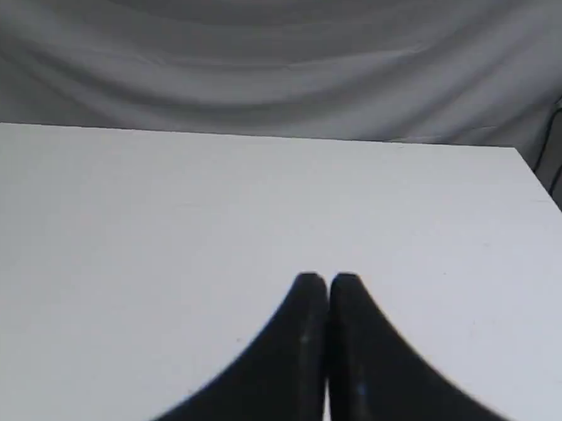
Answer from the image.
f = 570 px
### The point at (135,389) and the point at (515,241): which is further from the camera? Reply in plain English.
It's the point at (515,241).

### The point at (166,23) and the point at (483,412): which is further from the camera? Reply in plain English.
It's the point at (166,23).

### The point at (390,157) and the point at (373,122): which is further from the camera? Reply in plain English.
It's the point at (373,122).

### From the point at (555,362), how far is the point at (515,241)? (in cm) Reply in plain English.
About 14.9cm, straight-line.

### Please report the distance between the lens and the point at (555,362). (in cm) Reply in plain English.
Somewhere near 40.1cm.

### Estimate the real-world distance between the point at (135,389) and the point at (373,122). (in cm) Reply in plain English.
Best guess: 96.9cm.

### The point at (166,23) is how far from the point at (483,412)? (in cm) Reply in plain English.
It's about 126.6cm.

